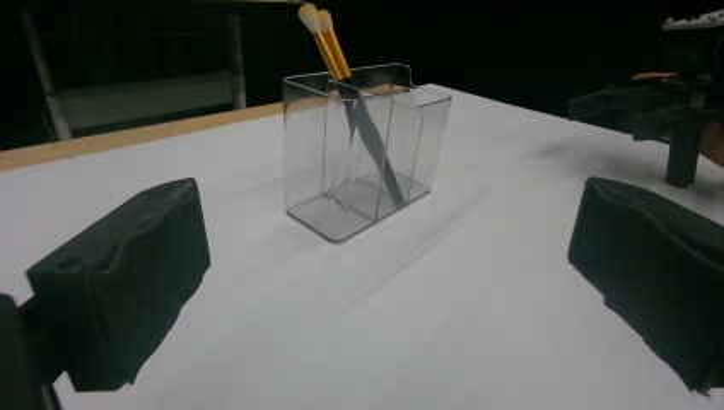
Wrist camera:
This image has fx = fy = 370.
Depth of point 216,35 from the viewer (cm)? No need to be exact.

~173 centimetres

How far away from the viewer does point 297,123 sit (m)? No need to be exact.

~0.25 metres

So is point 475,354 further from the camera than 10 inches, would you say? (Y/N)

N

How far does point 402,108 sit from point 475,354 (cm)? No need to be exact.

~16 centimetres

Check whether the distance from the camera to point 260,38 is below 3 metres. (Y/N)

Y

